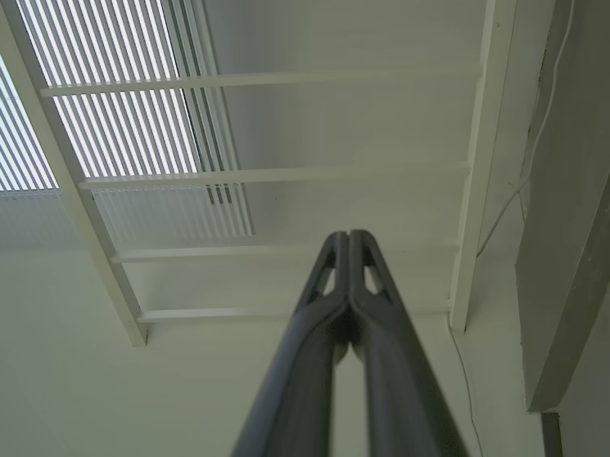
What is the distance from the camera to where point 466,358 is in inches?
39.35

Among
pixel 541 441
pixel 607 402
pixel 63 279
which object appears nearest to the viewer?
pixel 607 402

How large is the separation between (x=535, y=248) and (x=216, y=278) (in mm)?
809

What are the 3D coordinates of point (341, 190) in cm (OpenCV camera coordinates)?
(10.2, -10.1, 106.9)

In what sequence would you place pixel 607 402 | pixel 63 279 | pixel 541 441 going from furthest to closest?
pixel 63 279 → pixel 541 441 → pixel 607 402

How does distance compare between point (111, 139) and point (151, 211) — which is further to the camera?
point (151, 211)

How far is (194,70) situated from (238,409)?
811 millimetres

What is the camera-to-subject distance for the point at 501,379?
983 millimetres

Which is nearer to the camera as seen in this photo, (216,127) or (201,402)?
(216,127)

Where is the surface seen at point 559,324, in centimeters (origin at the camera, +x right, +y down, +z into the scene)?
(53.2, 20.1, 79.5)

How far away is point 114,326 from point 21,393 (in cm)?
29.7

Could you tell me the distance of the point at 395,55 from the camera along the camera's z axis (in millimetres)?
861

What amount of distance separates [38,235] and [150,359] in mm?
543

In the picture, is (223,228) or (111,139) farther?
(223,228)

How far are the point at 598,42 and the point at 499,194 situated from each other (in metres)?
0.433

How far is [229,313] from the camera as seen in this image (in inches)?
42.20

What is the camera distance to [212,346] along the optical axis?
1.097 meters

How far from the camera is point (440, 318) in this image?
102.2 cm

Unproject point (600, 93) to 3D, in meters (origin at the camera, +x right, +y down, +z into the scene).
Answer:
(0.492, -0.224, 0.609)

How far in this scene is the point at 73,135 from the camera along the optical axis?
0.857 m

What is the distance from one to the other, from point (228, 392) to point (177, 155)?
2.009ft

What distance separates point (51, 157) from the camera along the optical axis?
2.677ft

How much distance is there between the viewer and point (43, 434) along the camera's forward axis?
1089 mm
